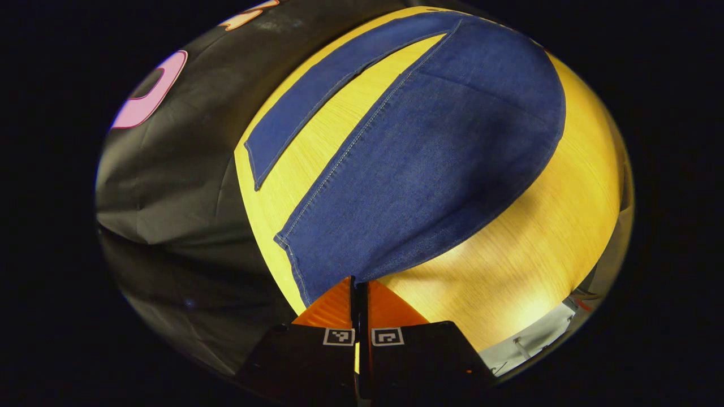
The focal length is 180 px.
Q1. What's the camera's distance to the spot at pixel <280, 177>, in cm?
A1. Approximately 28.8 centimetres

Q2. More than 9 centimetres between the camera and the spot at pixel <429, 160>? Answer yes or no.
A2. Yes

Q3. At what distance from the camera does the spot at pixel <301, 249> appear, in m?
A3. Approximately 0.218 metres

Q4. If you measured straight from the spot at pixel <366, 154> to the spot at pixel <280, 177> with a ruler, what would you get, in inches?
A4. Approximately 7.1 inches

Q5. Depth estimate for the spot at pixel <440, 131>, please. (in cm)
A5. Approximately 14.1 centimetres

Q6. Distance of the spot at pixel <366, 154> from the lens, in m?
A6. Approximately 0.183 metres

